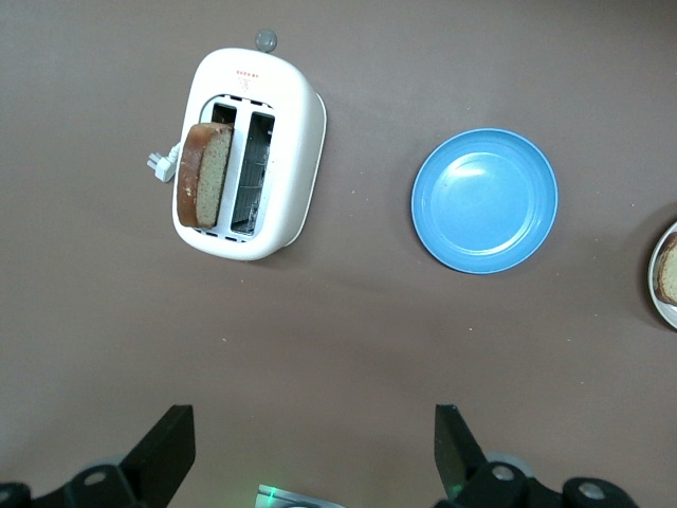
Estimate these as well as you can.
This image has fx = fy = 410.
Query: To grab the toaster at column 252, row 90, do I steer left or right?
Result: The toaster at column 252, row 90 lies to the gripper's left.
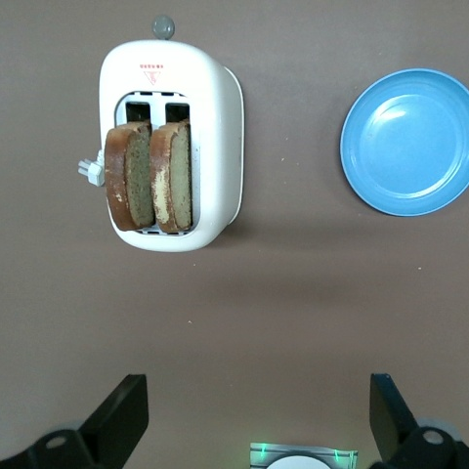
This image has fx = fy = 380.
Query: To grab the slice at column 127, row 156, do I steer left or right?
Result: The slice at column 127, row 156 lies to the gripper's left.
